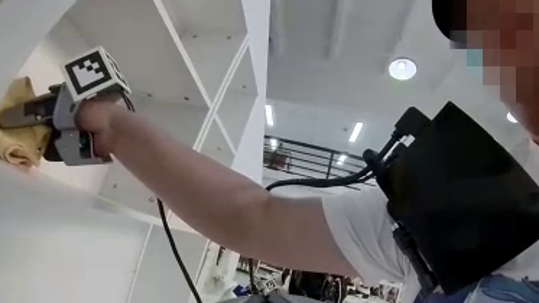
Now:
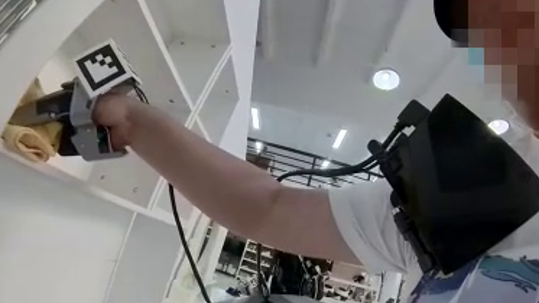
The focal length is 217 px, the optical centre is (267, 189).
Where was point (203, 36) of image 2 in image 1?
[217, 27]
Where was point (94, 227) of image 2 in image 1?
[109, 239]
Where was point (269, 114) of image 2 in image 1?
[283, 110]
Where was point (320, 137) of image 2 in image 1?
[336, 132]
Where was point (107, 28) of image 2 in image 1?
[107, 18]
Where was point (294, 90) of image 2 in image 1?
[307, 84]
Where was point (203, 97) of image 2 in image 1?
[220, 93]
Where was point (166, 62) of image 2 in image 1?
[180, 54]
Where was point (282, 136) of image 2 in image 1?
[297, 132]
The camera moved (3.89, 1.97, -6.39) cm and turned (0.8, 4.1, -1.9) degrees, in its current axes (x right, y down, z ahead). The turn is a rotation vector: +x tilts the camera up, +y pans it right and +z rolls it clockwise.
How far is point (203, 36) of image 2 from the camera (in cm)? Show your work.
Same point in image 1: (217, 27)
Lens distortion: too large to triangulate
Depth ≈ 67.5 cm
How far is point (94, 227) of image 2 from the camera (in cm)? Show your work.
Same point in image 1: (109, 239)
Lens distortion: too large to triangulate
Depth ≈ 61.5 cm
